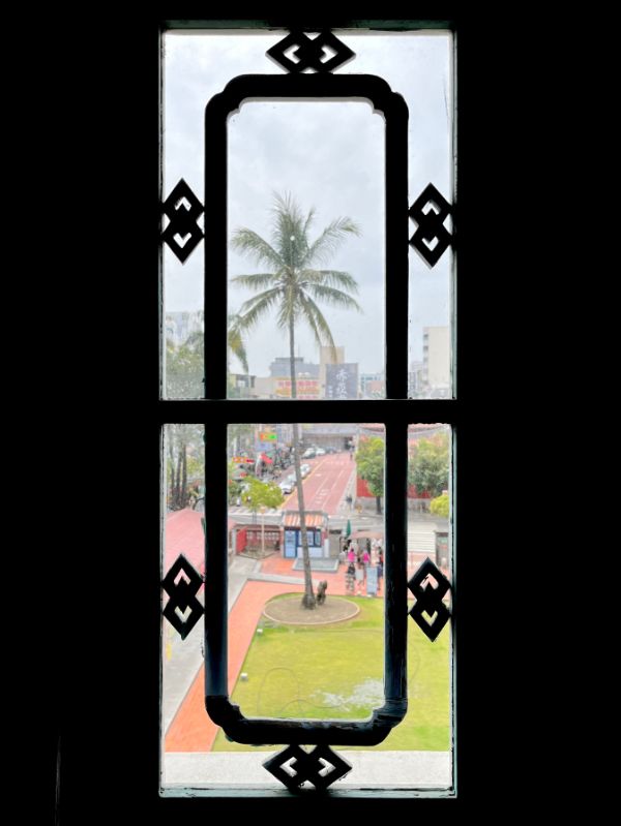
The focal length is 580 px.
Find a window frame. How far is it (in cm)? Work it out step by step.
Pixel: (307, 411)
Edges: (276, 796), (338, 27)
Apparent span = sqrt((338 - 276)^2 + (796 - 27)^2) = 771 px
Actual span: about 112.5 cm
Distance from the camera = focal length * actual span / apparent span = 580 * 112.5 / 771 = 84.6 cm
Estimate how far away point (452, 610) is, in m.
0.846
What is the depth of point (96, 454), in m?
0.825
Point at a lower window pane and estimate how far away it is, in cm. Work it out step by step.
Pixel: (276, 610)
Edges: (283, 787), (317, 424)
Apparent span = sqrt((317 - 283)^2 + (787 - 424)^2) = 365 px
Actual span: about 54.1 cm
Distance from the camera = focal length * actual span / apparent span = 580 * 54.1 / 365 = 86.0 cm
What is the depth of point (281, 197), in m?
0.874
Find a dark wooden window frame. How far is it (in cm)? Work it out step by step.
Pixel: (314, 411)
Edges: (307, 27), (307, 740)
Apparent span = 740 - 27 = 713 px
Actual span: about 104.2 cm
Distance from the camera = focal length * actual span / apparent span = 580 * 104.2 / 713 = 84.8 cm
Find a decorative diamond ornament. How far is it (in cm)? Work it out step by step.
Pixel: (307, 766)
Edges: (263, 765), (351, 767)
Apparent span = sqrt((351 - 263)^2 + (767 - 765)^2) = 88 px
Actual span: about 12.7 cm
Distance from the camera = focal length * actual span / apparent span = 580 * 12.7 / 88 = 83.7 cm
